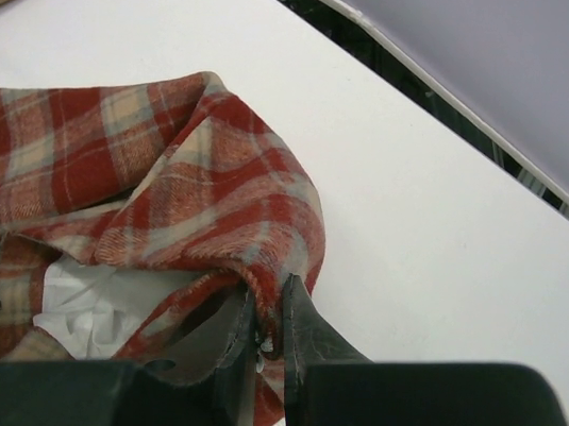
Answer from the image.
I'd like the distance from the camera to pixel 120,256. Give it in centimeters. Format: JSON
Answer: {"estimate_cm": 25.6}
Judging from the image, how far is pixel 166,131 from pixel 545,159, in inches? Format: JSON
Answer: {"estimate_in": 18.9}
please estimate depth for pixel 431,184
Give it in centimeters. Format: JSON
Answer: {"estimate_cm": 49.4}
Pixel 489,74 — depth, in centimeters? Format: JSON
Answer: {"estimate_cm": 52.4}
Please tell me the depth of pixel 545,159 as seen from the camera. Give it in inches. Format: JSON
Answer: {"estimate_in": 21.4}
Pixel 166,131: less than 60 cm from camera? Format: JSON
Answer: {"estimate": true}
